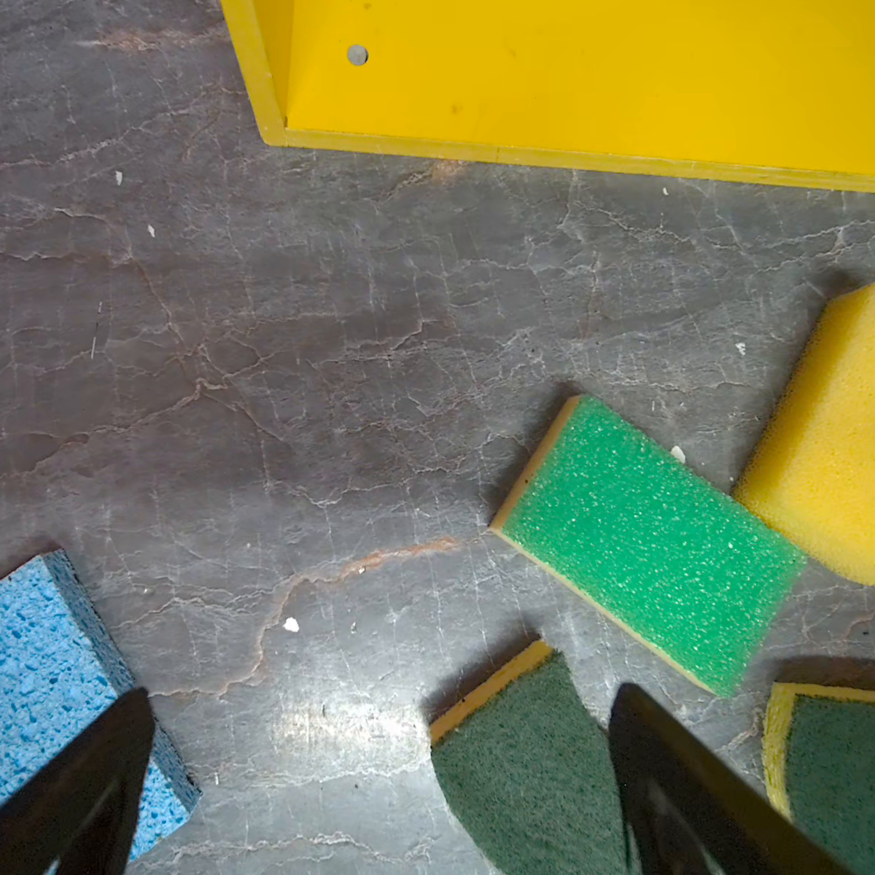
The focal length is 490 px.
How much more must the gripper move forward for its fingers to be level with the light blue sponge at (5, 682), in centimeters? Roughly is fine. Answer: The remaining forward travel before the fingers are even with the light blue sponge at (5, 682) is 7 cm.
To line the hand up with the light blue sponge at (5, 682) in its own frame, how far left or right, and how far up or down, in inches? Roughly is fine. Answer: To center the light blue sponge at (5, 682) on the tool axis, the gripper moves 6 in to the left and 3 in down.
